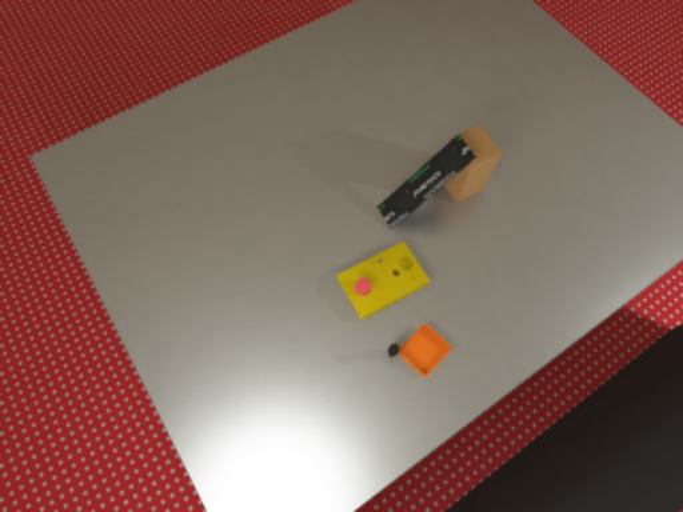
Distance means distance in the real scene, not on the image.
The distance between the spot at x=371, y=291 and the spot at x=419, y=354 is 6.2 inches.
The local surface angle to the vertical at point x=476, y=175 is 0°.
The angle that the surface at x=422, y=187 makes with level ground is 41°.
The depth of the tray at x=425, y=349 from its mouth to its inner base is 0.5 inches.
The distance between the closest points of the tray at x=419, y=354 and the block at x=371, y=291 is 2.8 inches.
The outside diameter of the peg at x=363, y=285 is 1.3 inches.
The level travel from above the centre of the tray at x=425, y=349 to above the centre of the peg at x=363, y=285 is 6.9 inches.
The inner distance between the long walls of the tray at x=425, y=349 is 2.7 inches.
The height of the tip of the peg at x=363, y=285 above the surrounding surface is 0.6 inches.
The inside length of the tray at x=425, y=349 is 3.1 inches.
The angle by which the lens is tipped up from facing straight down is 24°.
